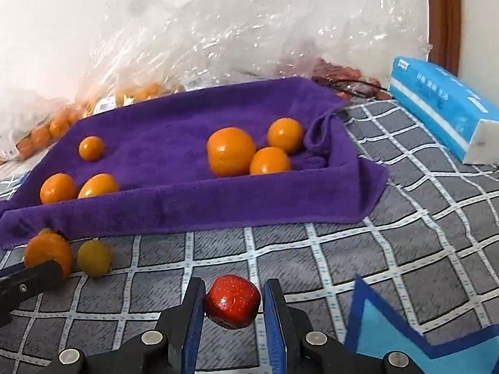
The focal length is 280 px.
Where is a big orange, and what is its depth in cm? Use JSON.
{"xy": [230, 146], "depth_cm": 20.6}
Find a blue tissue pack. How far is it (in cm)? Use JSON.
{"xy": [457, 124], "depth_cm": 18.7}
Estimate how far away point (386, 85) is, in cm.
33.3
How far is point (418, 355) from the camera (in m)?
0.104
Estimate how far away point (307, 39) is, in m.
0.280
